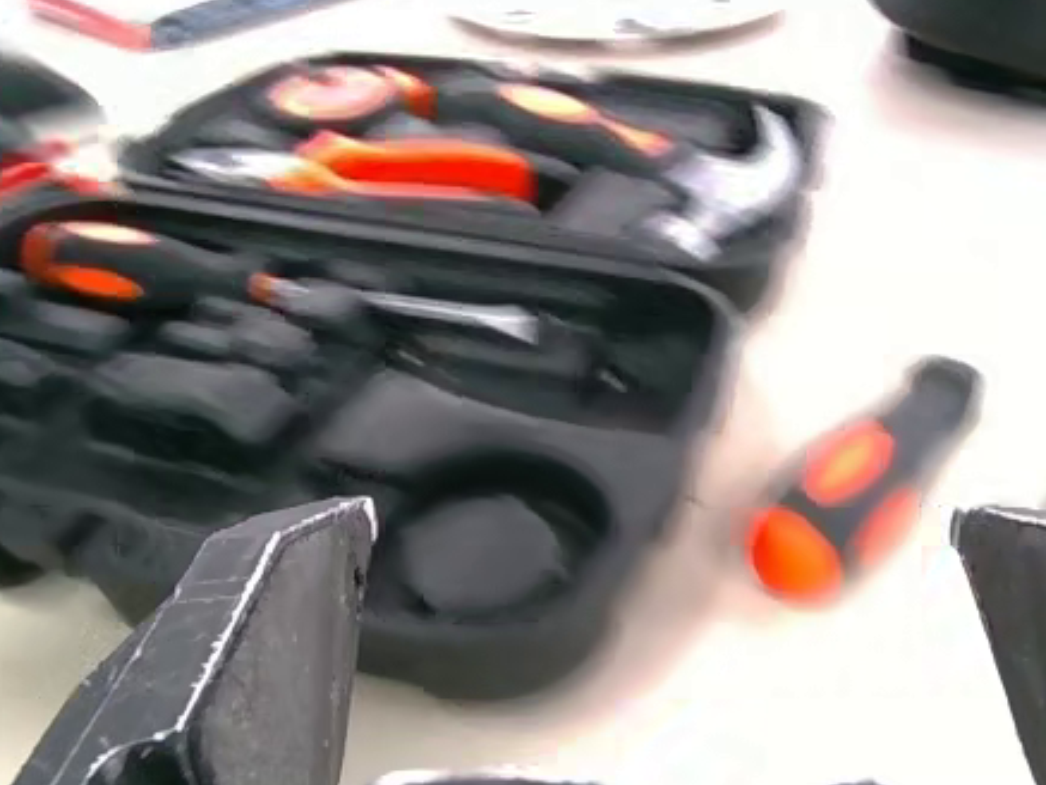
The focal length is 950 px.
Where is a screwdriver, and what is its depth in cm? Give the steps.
Location: (846, 501)
Edge pixels: (832, 431), (908, 527)
Size in the image = √((908 - 832)² + (527 - 431)²) = 122 px
Actual size ≈ 2.8 cm
Depth = focal length · actual size / size in the image = 950 · 2.8 / 122 = 21.8 cm
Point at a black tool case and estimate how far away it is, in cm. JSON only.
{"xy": [37, 434], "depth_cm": 24.1}
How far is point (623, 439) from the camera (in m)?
0.208
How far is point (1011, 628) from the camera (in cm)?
9.5
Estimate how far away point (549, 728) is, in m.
0.181
